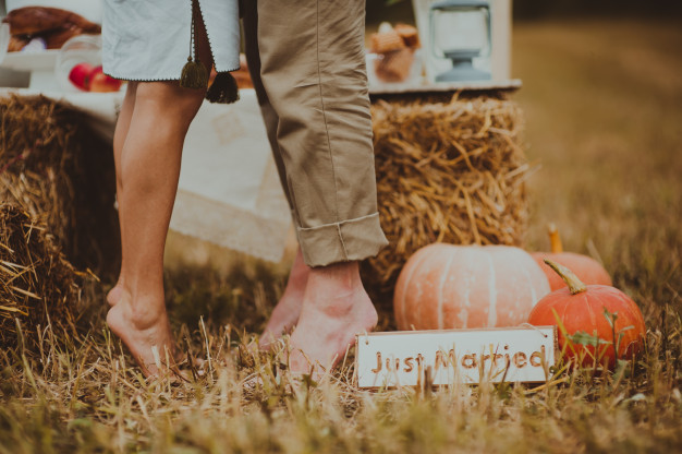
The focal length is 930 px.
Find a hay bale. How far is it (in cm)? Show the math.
Pixel: (446, 178)
Edges: (376, 300), (494, 97)
Apparent span = sqrt((494 - 376)^2 + (300 - 97)^2) = 235 px
Physical span: about 55.3 cm
Distance from the camera = focal length * physical span / apparent span = 930 * 55.3 / 235 = 218.8 cm
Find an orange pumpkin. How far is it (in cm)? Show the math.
Pixel: (467, 287)
Edges: (394, 294), (546, 279)
Apparent span = sqrt((546 - 394)^2 + (294 - 279)^2) = 153 px
Physical span: about 32.4 cm
Distance from the camera = focal length * physical span / apparent span = 930 * 32.4 / 153 = 196.9 cm
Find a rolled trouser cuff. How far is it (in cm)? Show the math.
Pixel: (342, 241)
Edges: (301, 249), (382, 234)
Apparent span = sqrt((382 - 301)^2 + (249 - 234)^2) = 82 px
Physical span: about 15.3 cm
Distance from the camera = focal length * physical span / apparent span = 930 * 15.3 / 82 = 173.5 cm
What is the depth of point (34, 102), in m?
2.078
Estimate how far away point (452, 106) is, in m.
2.144
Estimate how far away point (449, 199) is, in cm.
218.1
